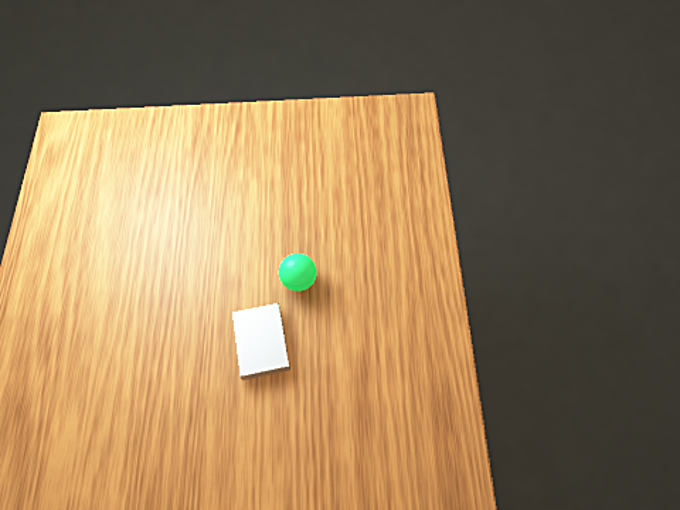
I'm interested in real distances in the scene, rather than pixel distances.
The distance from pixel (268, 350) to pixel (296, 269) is 4.1 inches.
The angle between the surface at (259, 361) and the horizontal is 0°.
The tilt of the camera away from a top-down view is 27°.
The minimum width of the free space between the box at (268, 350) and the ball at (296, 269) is 0.8 inches.
